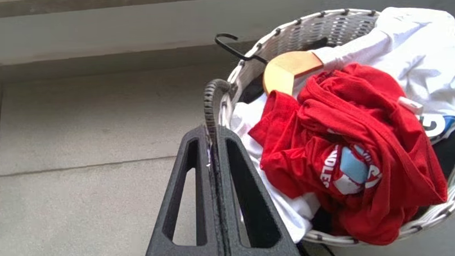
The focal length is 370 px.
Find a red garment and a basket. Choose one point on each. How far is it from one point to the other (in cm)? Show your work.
Red garment: pixel (345, 112), depth ≈ 40.8 cm
Basket: pixel (342, 25), depth ≈ 57.9 cm
Offset in the image plane ≈ 17.4 cm
Depth offset = 57.9 − 40.8 = 17.1 cm
Straight-line distance = √(offset in the image plane² + depth offset²) = √(17.4² + 17.1²) = 24.4 cm
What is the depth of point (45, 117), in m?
0.872
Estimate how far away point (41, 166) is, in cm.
83.3
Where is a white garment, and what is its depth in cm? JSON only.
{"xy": [297, 209], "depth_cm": 45.2}
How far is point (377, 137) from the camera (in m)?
0.373
